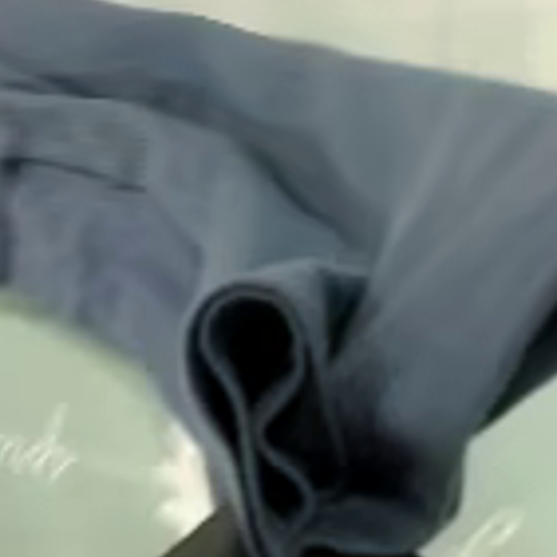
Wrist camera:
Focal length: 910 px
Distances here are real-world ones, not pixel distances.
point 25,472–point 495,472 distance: 28.4 cm.
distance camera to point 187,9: 43.5 cm.
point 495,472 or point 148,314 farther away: Point 148,314.
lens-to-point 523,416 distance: 35.5 cm.
